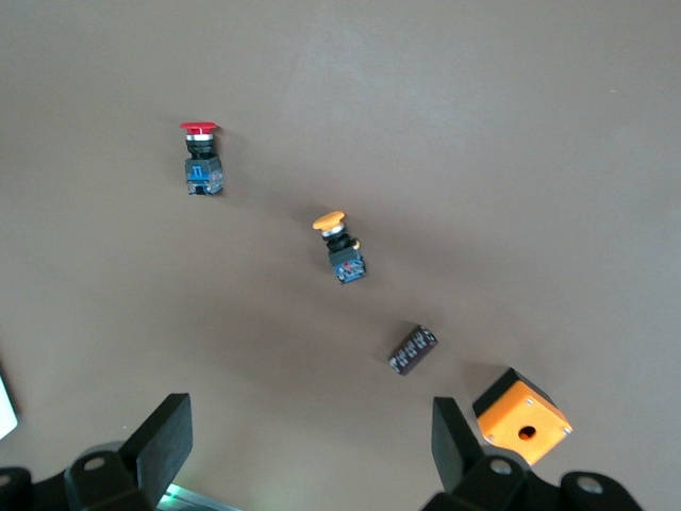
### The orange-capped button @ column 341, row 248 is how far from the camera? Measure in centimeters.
Roughly 47.9 centimeters.

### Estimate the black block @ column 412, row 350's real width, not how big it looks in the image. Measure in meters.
Roughly 0.032 meters.

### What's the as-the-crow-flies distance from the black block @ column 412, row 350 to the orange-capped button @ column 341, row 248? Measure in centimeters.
Roughly 15.6 centimeters.

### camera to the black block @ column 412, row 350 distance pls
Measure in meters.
Roughly 0.509 meters.

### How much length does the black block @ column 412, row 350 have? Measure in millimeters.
Roughly 67 millimeters.

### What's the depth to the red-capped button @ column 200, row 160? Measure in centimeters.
Roughly 45.1 centimeters.

